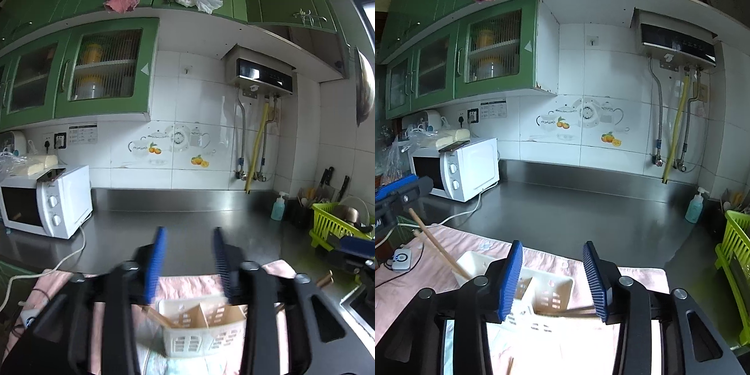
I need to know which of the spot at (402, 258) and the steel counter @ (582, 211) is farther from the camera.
the steel counter @ (582, 211)
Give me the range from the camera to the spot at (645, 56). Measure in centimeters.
~66.9 cm
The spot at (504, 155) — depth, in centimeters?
~104.6 cm
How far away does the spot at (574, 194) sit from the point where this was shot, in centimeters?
~93.3 cm
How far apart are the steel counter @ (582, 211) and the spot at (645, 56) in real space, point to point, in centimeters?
~78.9 cm
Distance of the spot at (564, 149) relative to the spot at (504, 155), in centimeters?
~35.5 cm
